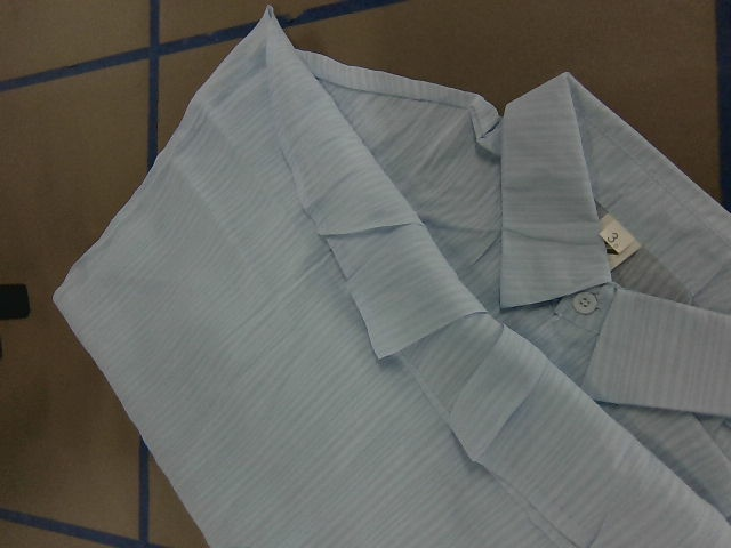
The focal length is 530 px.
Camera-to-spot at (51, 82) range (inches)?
18.2 inches
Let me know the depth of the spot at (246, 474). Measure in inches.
14.4 inches
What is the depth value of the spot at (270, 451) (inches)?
14.4 inches
